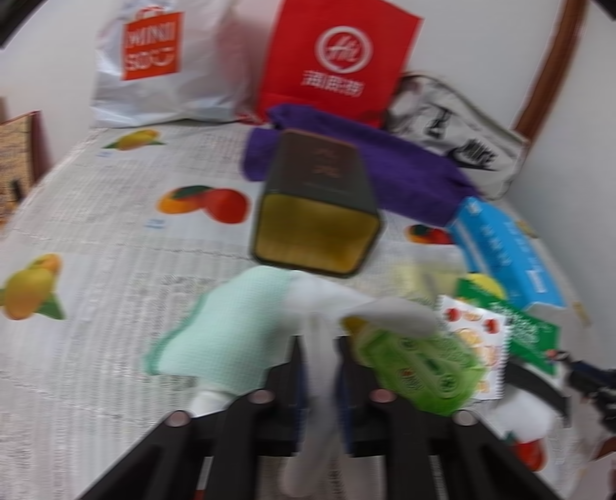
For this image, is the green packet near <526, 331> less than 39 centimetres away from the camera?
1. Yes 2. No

1

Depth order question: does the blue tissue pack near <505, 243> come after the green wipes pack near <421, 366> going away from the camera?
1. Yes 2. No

1

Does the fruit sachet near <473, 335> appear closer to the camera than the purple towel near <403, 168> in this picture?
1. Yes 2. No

1

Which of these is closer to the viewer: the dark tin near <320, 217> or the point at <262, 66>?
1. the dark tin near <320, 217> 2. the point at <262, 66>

1

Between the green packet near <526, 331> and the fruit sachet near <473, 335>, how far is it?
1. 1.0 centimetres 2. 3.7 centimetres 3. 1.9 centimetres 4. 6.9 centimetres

4

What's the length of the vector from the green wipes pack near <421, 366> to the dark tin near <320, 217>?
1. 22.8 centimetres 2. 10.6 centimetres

2

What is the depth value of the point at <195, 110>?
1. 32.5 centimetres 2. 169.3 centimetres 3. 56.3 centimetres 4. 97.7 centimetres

1

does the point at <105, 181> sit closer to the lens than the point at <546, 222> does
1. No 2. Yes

2

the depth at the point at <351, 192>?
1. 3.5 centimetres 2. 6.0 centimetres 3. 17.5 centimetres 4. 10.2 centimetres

3

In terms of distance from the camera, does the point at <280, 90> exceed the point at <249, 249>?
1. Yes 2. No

1

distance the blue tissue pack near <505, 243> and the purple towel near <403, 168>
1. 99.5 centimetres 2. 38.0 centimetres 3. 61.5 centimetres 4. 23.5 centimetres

4

